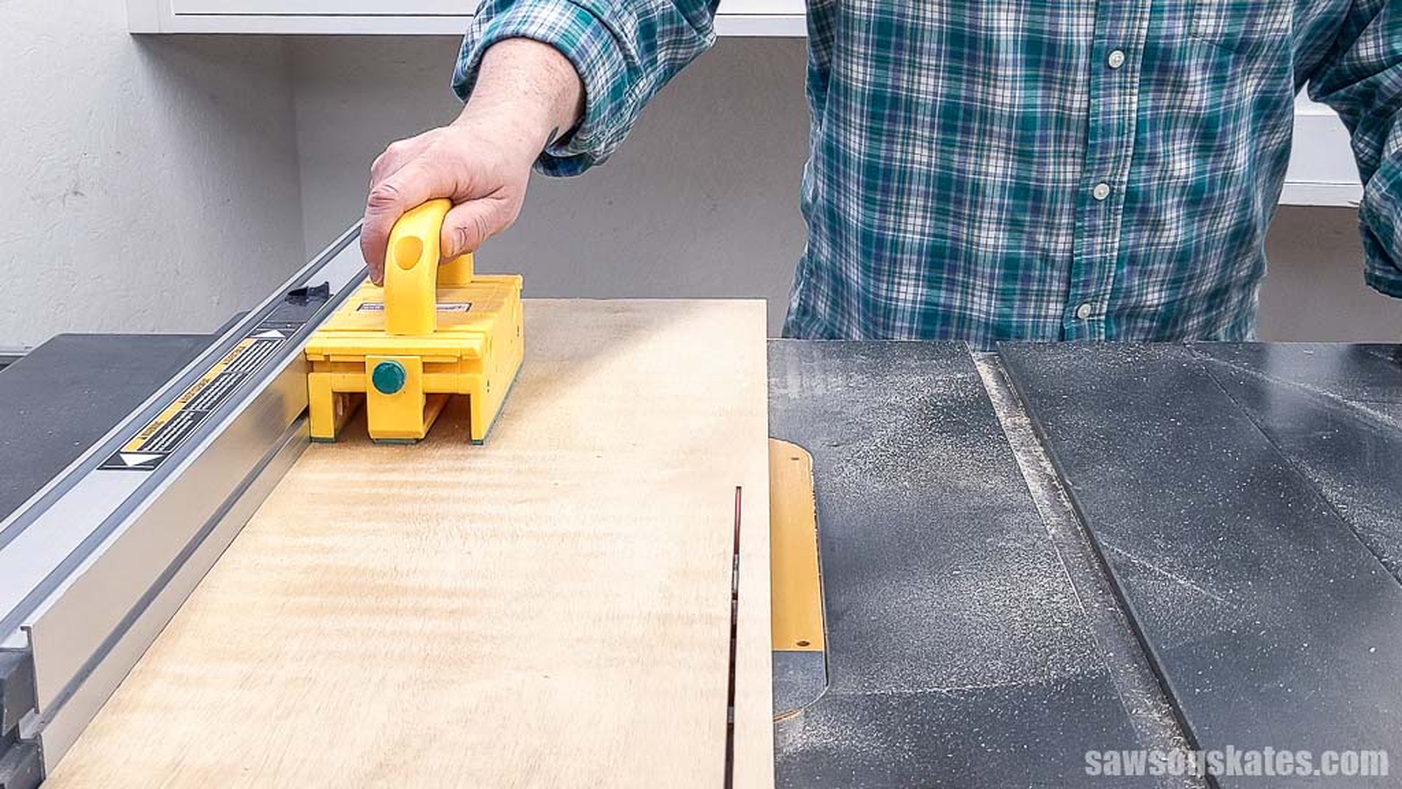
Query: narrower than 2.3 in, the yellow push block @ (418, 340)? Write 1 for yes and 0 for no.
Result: 0
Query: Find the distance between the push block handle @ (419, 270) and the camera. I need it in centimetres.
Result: 126.8 cm
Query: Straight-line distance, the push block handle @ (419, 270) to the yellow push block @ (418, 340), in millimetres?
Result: 44 mm
